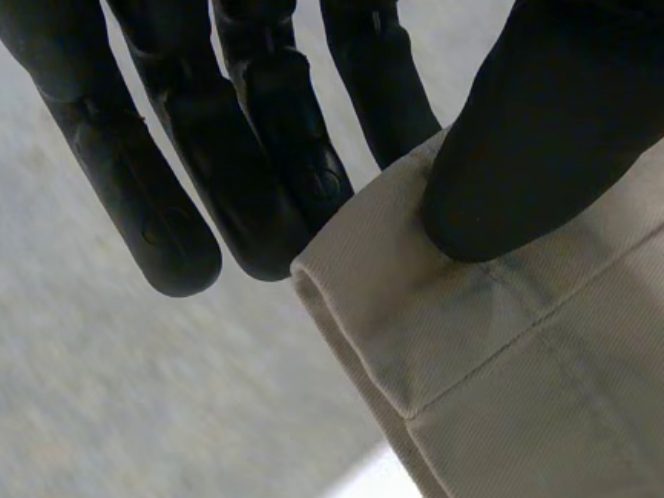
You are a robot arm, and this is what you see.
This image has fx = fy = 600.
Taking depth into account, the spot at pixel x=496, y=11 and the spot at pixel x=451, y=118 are 13.2 cm apart.
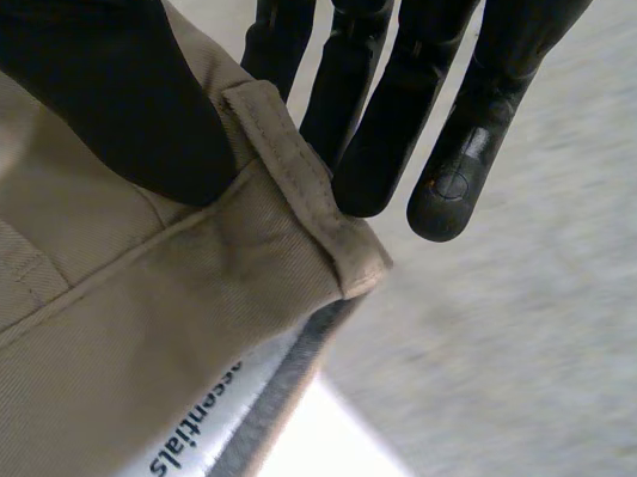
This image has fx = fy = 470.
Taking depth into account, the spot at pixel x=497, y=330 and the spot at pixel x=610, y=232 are 15.0 cm apart.
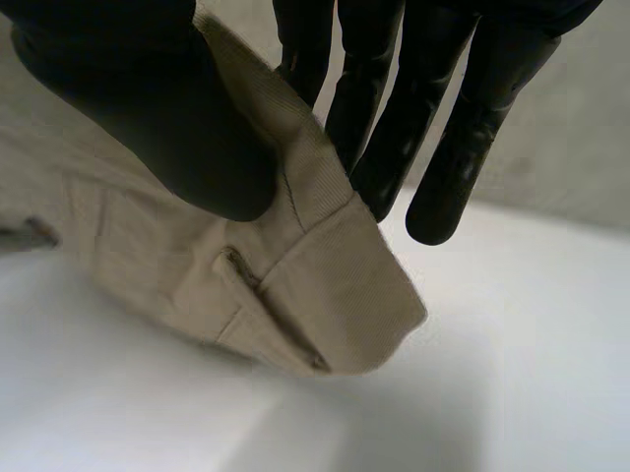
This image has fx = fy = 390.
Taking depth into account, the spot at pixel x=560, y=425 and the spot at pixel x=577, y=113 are 43.1 cm apart.
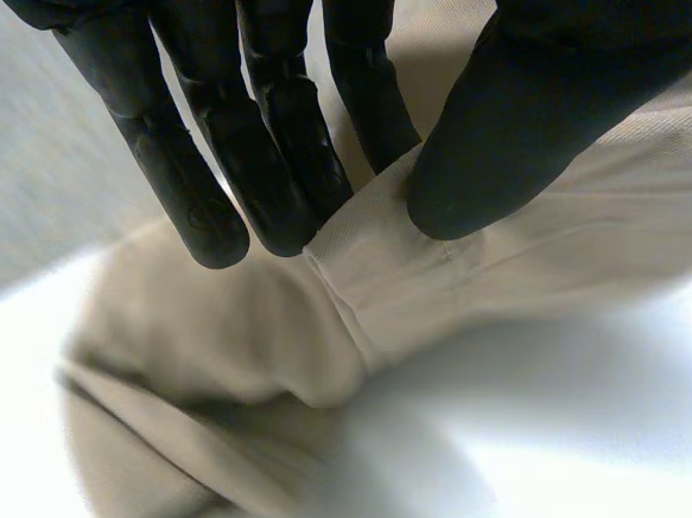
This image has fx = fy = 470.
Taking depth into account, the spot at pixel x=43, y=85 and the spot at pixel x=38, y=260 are 21.7 cm apart.
